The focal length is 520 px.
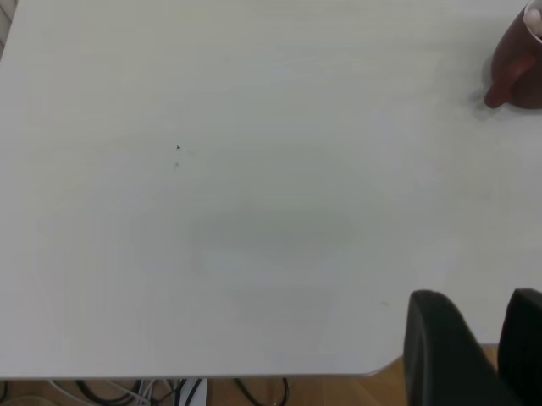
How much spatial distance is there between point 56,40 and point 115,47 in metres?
0.07

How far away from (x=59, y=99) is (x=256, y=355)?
35.7 cm

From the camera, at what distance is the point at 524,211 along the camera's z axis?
506mm

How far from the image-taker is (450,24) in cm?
60.9

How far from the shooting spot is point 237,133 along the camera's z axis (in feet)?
1.82

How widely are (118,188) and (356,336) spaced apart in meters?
0.28

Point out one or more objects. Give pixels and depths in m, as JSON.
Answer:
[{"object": "cup", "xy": [518, 60], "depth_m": 0.496}]

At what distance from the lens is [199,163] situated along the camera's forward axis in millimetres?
540

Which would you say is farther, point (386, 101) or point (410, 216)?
point (386, 101)

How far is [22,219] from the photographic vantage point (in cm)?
51.8

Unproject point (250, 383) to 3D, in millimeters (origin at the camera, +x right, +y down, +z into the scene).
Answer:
(-61, 403, 1200)

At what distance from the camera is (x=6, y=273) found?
0.49 metres

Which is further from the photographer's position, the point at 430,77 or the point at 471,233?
the point at 430,77

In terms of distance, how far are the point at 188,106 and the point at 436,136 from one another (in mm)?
268

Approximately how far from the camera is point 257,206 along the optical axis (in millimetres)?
517

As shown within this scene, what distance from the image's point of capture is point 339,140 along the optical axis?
547 millimetres

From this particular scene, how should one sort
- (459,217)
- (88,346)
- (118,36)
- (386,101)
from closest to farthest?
(88,346), (459,217), (386,101), (118,36)

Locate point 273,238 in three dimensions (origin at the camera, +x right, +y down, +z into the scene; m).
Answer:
(-0.004, 0.029, 0.502)
